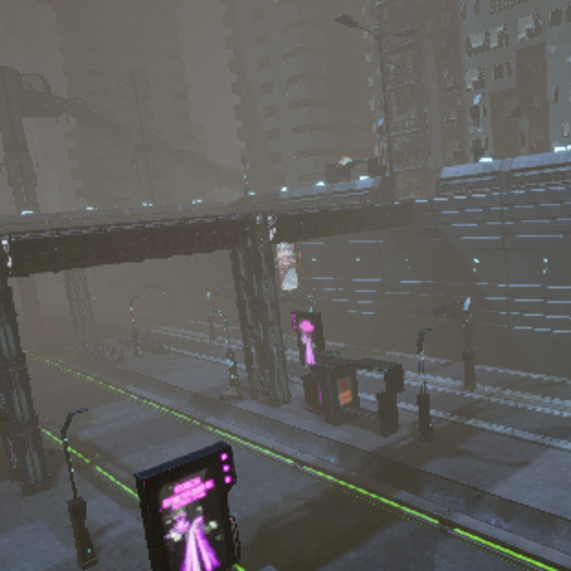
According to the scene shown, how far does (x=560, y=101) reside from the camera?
4597 cm

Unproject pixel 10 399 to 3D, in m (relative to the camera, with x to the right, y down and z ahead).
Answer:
(-11.96, 5.22, 29.40)

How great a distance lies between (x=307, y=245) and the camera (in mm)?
54333

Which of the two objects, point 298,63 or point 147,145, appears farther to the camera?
point 147,145

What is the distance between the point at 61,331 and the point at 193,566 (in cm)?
6989

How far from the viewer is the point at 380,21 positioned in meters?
58.4

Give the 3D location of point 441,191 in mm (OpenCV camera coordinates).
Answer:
(11349, -6693, 40913)

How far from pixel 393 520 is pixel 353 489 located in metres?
3.25

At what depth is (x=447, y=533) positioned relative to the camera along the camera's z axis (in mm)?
21765

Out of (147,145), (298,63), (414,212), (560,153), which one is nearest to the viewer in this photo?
(560,153)

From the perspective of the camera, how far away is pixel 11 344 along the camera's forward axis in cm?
2936

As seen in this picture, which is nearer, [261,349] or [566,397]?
[566,397]

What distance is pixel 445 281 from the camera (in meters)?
41.5

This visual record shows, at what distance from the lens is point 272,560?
887 inches

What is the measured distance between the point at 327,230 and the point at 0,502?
2269 cm

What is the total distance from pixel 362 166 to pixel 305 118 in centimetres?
996

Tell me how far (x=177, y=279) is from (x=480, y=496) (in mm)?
60085

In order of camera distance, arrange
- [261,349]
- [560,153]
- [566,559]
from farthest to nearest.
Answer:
[261,349] → [560,153] → [566,559]

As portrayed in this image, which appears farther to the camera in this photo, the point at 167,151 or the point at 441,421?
the point at 167,151

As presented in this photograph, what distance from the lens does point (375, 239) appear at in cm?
4680

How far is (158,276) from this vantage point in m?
82.4

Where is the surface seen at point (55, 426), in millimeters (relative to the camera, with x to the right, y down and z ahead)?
(-14265, 9264, 41547)

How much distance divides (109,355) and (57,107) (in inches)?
1340
